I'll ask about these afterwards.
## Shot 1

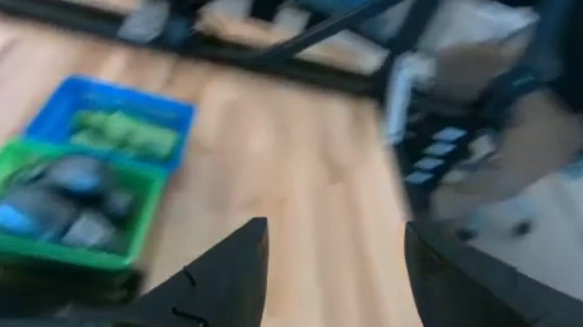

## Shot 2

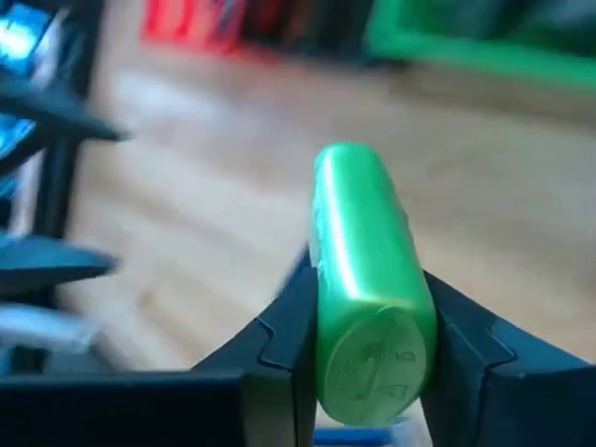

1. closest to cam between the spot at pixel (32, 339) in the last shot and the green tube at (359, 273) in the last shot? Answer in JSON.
{"estimate": "green tube at (359, 273) in the last shot"}
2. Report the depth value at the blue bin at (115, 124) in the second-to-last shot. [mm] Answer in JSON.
{"estimate_mm": 489}
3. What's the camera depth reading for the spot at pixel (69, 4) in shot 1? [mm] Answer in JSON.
{"estimate_mm": 640}
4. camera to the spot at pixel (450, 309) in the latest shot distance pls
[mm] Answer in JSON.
{"estimate_mm": 76}
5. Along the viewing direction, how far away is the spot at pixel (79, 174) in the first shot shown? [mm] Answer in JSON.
{"estimate_mm": 362}
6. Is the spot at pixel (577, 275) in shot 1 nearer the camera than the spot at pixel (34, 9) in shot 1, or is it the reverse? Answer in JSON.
{"estimate": "spot at pixel (34, 9) in shot 1"}
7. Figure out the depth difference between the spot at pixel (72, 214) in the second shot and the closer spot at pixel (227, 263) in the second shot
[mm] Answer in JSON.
{"estimate_mm": 201}
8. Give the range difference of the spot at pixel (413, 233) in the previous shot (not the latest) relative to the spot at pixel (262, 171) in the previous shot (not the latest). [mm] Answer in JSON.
{"estimate_mm": -451}
